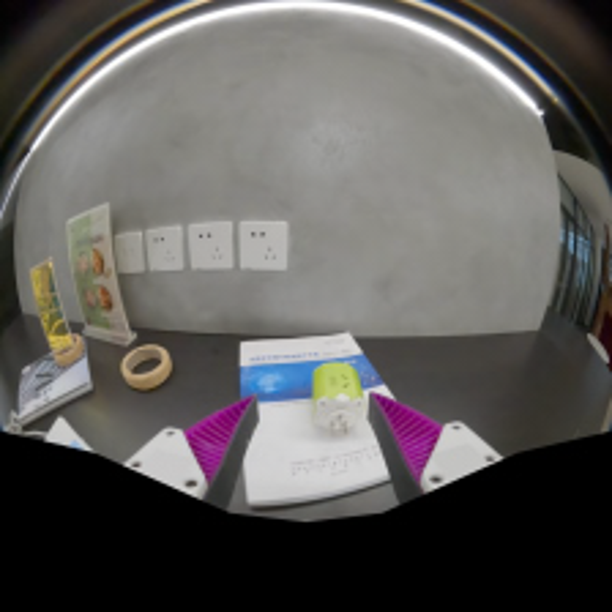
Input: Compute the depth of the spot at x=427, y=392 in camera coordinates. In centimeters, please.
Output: 34.9 centimeters.
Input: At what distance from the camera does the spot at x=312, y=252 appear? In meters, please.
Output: 0.427 meters.
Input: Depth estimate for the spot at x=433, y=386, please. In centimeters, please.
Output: 36.0 centimeters.
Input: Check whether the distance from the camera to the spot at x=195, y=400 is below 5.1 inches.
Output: No.
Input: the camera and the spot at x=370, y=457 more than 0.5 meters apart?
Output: No.
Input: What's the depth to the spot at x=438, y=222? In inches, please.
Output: 16.0 inches.
